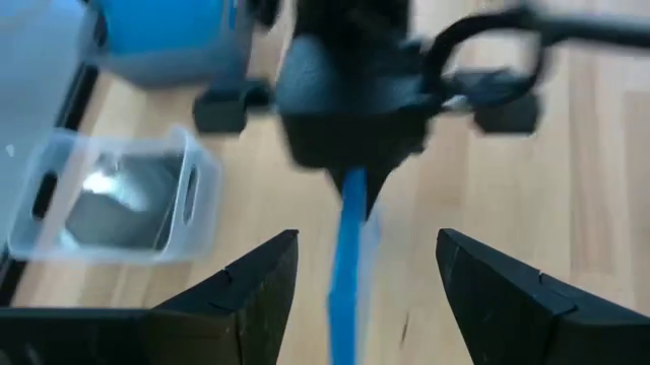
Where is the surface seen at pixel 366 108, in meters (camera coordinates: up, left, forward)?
(0.027, -0.014, 0.116)

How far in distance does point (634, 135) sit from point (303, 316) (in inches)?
14.58

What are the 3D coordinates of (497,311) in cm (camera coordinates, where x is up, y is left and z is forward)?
(-2.8, -3.7, 7.2)

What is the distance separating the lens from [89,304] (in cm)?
38.1

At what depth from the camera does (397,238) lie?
335 mm

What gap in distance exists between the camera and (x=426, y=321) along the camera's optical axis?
30.8cm

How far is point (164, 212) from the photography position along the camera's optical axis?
341mm

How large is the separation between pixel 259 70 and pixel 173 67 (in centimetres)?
10.4

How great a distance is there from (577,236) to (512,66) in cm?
19.1

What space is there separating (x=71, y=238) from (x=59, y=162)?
166 mm

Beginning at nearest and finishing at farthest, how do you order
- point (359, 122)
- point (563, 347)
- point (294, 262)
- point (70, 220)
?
1. point (563, 347)
2. point (294, 262)
3. point (359, 122)
4. point (70, 220)

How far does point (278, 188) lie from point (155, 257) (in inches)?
5.62

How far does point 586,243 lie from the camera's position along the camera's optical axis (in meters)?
0.30

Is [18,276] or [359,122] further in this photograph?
[18,276]

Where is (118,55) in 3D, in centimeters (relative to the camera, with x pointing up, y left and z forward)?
(15.1, 24.1, 37.5)

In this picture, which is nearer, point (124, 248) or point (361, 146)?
point (361, 146)

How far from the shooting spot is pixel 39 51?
0.53m

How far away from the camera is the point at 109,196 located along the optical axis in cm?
36.6

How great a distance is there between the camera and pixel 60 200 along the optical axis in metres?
0.42

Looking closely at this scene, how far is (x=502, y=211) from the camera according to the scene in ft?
1.05

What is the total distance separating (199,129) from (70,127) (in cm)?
40.6

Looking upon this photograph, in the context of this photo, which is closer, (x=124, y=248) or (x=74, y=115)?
(x=124, y=248)

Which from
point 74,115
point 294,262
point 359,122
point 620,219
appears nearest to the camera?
point 294,262
